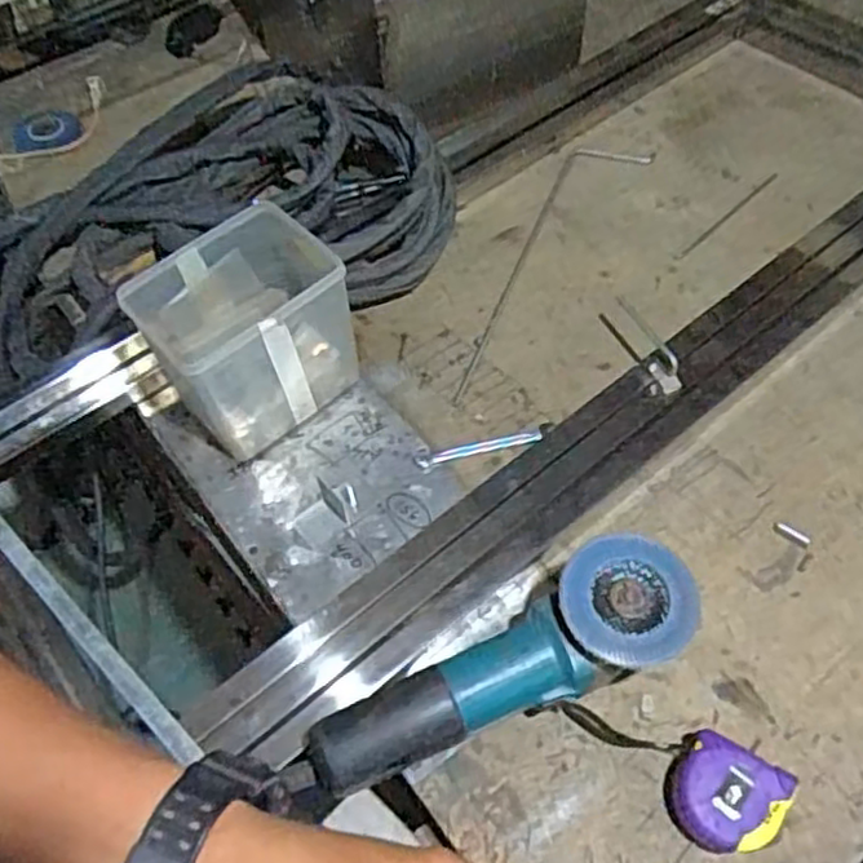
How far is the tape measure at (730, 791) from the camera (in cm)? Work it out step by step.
Opposite edges: (668, 769), (781, 827)
Physical size ≈ 8.8 cm
Size in the image = √((781 − 668)² + (827 − 769)²) = 127 px
Focal length ≈ 850 px
Depth = focal length × physical size ÷ size in the image = 850 × 8.8 ÷ 127 = 58.9 cm
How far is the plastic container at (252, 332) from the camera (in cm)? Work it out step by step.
Opposite edges: (199, 237), (316, 413)
Physical size ≈ 19.3 cm
Size in the image = √((316 − 199)² + (413 − 237)²) = 211 px
Depth = focal length × physical size ÷ size in the image = 850 × 19.3 ÷ 211 = 77.7 cm
